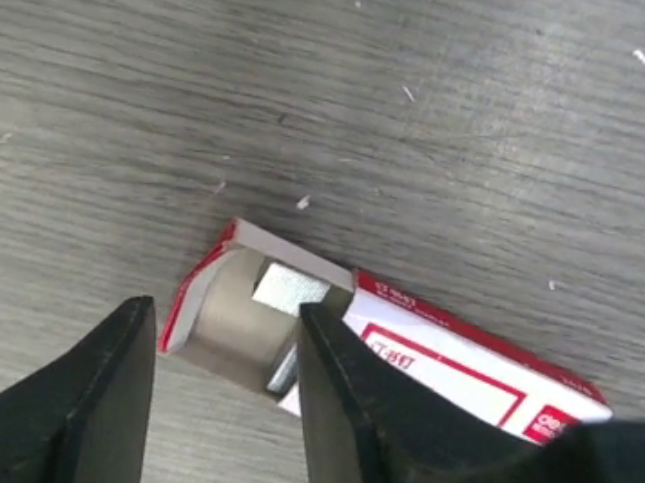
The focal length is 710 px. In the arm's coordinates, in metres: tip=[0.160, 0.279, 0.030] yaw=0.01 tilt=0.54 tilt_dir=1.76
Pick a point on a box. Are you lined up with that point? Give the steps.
Box: pixel (231, 324)
Going straight down, the gripper lands at: (235, 276)
Error right in the picture ≈ -0.001 m
Error up in the picture ≈ -0.014 m
Picture right, in the arm's axes = (cos(yaw), sin(yaw)) = (cos(0.01), sin(0.01)) = (1.000, 0.010)
Picture up, in the arm's axes = (-sin(yaw), cos(yaw)) = (-0.010, 1.000)
Move = error right × picture right + error up × picture up = -0.001 × (1.000, 0.010) + (-0.014) × (-0.010, 1.000) = (-0.001, -0.014) m
Target = tip + move = (0.160, 0.279) + (-0.001, -0.014) = (0.159, 0.265) m
Distance to move = √((-0.001)² + (-0.014)²) = 0.014 m
Lined up (within 0.02 m)? 0.014 < 0.02, so yes
